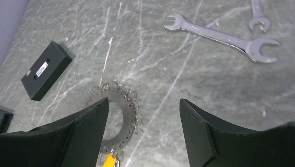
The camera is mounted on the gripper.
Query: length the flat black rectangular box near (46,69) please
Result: 164 millimetres.
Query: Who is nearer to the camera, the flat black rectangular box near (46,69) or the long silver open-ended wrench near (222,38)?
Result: The long silver open-ended wrench.
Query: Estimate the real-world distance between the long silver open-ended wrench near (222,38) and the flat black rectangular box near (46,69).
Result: 463 millimetres.
